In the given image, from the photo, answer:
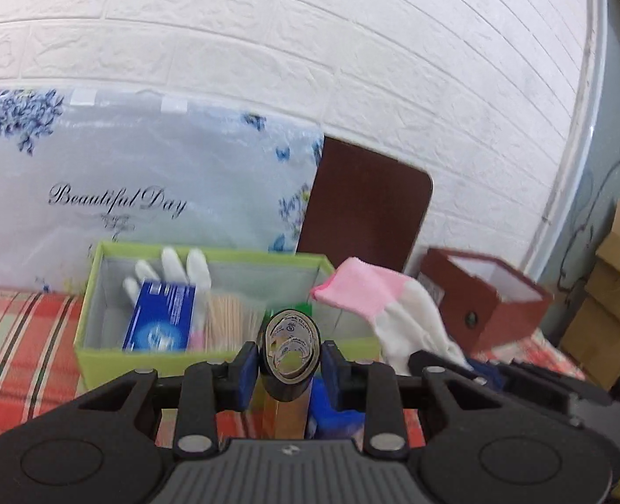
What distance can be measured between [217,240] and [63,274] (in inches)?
8.50

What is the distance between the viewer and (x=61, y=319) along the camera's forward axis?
0.293 m

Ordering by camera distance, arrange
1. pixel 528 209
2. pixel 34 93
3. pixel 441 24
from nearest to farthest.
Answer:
pixel 34 93
pixel 441 24
pixel 528 209

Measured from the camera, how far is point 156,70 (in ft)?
0.990

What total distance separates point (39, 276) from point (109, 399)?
388 millimetres

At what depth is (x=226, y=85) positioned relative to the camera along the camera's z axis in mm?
342

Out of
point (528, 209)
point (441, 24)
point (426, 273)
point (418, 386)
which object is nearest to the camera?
point (418, 386)

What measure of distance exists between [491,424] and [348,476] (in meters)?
0.036

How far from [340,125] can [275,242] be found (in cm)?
18.2

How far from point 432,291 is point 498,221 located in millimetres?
272

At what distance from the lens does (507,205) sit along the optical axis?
642mm

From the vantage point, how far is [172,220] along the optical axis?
0.366 metres

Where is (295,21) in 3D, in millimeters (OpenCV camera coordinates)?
(-14, -287, 331)

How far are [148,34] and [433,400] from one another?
1.347 ft

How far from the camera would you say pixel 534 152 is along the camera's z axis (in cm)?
60.8

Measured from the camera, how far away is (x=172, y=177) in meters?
0.345

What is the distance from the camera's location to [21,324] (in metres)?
0.256

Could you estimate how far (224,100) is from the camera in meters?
0.350

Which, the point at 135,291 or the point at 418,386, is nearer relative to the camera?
the point at 418,386

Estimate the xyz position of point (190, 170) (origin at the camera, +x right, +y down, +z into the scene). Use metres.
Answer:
(-0.135, -0.095, 0.350)

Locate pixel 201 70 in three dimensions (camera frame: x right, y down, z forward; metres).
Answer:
(-0.122, -0.213, 0.323)

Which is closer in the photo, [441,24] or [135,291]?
[135,291]
